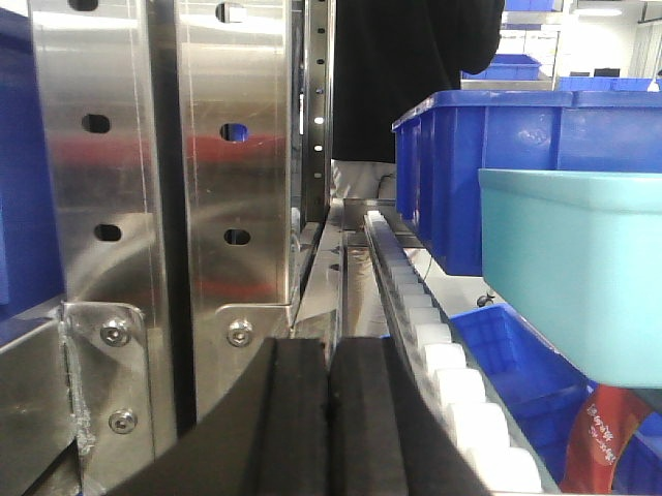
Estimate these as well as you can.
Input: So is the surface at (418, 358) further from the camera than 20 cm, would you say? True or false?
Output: True.
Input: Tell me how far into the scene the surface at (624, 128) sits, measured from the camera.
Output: 45.8 cm.
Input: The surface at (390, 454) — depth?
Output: 7.6 cm.
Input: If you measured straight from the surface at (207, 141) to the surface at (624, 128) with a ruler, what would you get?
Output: 39.6 cm.
